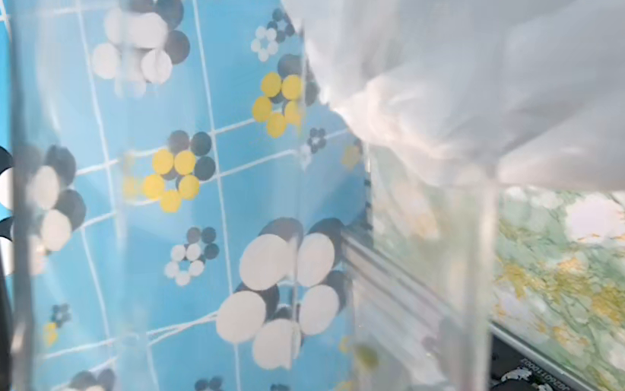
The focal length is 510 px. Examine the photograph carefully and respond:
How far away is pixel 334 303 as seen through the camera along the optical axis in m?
0.13

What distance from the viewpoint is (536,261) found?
1.521ft

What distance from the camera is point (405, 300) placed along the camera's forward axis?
133mm

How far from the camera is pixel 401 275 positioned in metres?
0.13

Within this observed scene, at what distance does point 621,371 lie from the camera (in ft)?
1.40
